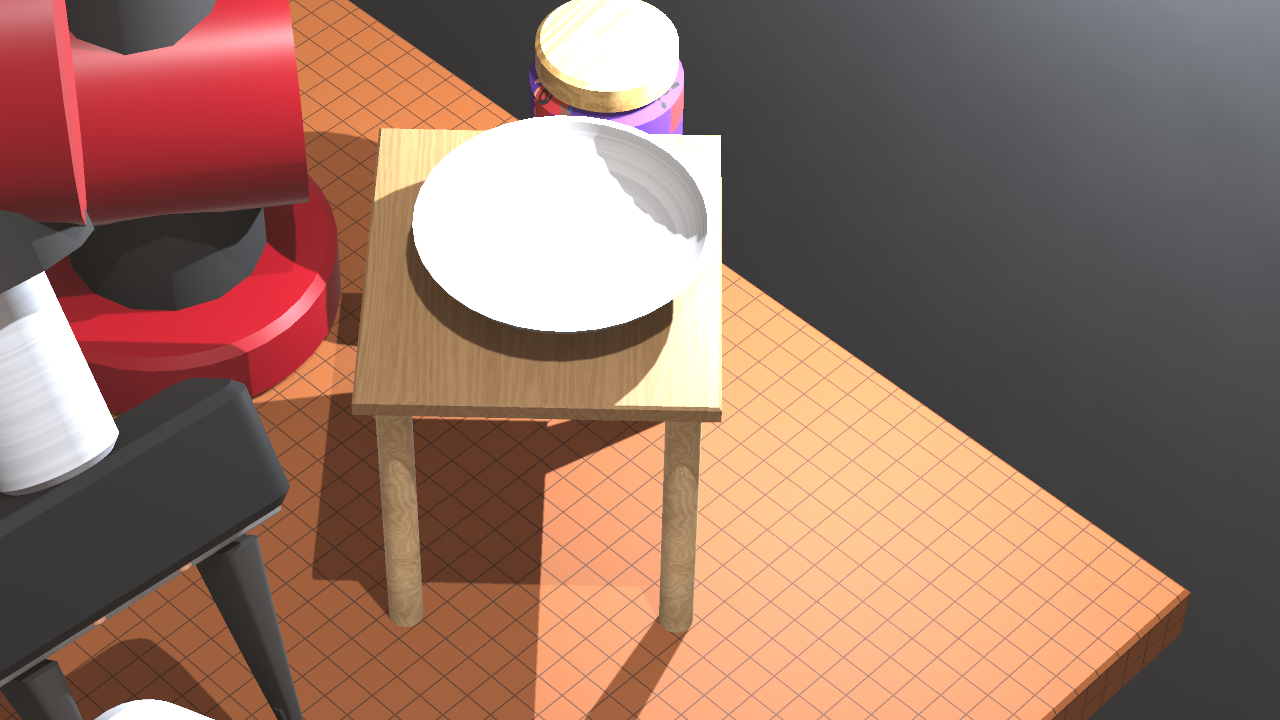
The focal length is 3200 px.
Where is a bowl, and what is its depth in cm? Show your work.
Position in the image: (564, 224)
Edges: (412, 225), (715, 225)
Apparent size = 715 − 412 = 303 px
True size ≈ 10.9 cm
Distance = focal length × true size / apparent size = 3200 × 10.9 / 303 = 115.1 cm
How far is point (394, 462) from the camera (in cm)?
115.9
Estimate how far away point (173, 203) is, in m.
1.237
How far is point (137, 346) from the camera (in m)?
1.279
